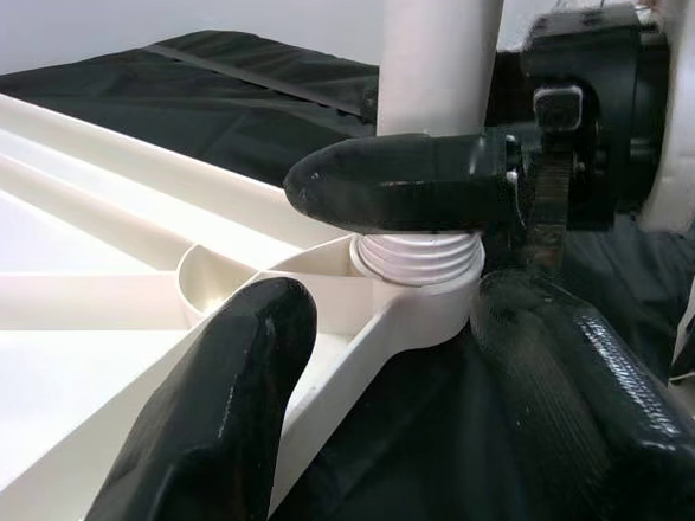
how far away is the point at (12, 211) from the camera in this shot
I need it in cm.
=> 26.1
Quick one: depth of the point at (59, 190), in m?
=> 0.256
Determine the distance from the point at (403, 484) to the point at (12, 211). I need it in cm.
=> 24.6
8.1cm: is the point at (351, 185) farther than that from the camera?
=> yep
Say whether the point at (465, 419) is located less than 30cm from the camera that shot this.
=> yep
